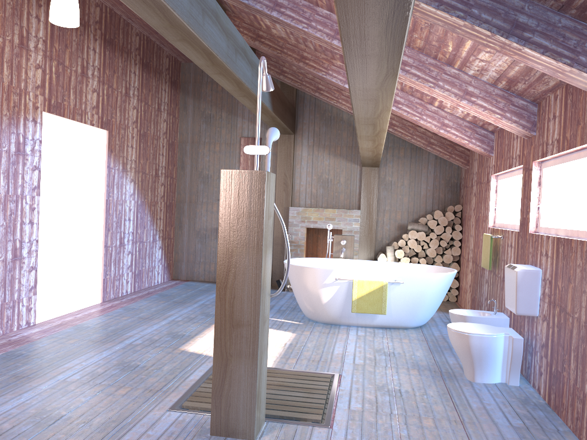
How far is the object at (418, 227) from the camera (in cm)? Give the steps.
Opposite edges: (407, 226), (429, 229)
Physical span ≈ 33.6 cm
Apparent span = sqrt((429 - 407)^2 + (229 - 226)^2) = 22 px
Focal length ≈ 510 px
Distance = focal length * physical span / apparent span = 510 * 33.6 / 22 = 778.9 cm
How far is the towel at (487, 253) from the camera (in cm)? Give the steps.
Opposite edges: (488, 233), (486, 269)
Physical span ≈ 37.2 cm
Apparent span = sqrt((488 - 486)^2 + (269 - 233)^2) = 36 px
Distance = focal length * physical span / apparent span = 510 * 37.2 / 36 = 527.0 cm
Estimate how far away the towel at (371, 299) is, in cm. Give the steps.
Opposite edges: (352, 297), (387, 297)
Physical span ≈ 36.9 cm
Apparent span = 387 - 352 = 35 px
Distance = focal length * physical span / apparent span = 510 * 36.9 / 35 = 537.7 cm
